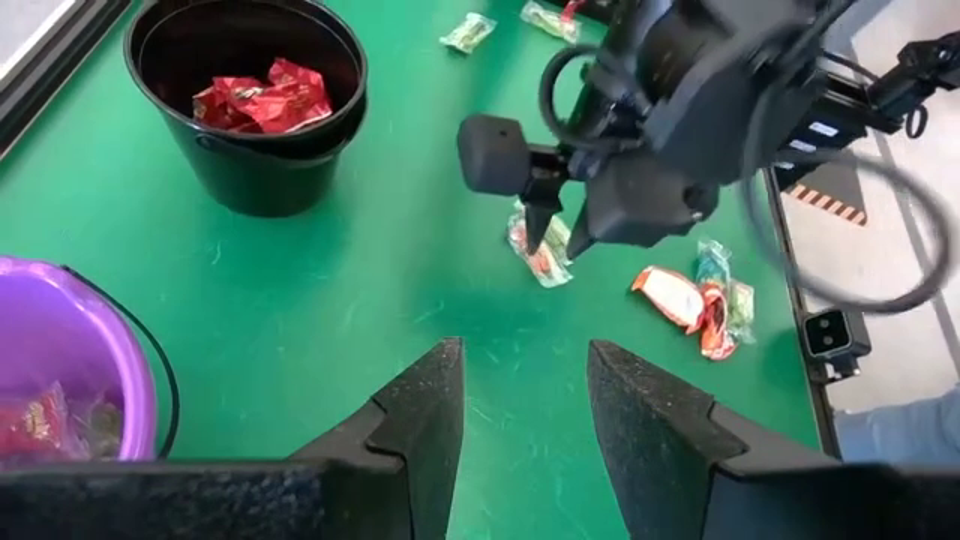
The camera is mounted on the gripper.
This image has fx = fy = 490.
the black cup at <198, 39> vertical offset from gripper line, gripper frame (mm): up by 97
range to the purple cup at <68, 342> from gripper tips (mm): 256
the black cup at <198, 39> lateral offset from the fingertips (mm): left by 222
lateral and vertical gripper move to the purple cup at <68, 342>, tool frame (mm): left by 219, down by 59
